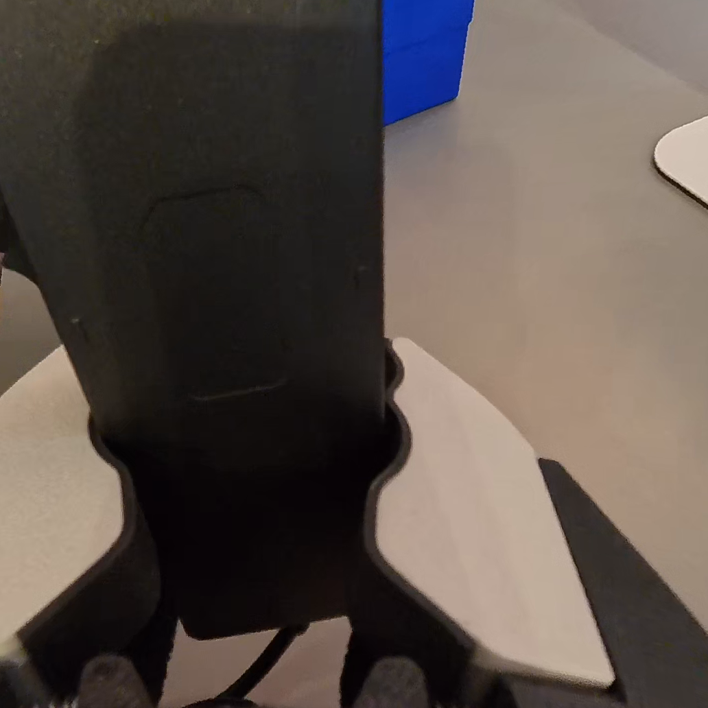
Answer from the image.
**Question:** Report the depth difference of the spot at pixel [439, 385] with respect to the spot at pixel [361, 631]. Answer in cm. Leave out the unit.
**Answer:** 3.3

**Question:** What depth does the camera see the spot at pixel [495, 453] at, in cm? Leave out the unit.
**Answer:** 9.5

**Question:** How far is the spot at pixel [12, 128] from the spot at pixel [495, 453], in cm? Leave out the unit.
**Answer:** 8.2

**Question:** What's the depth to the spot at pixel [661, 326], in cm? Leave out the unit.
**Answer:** 28.6

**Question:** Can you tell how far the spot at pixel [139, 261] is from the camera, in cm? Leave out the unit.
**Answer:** 6.8

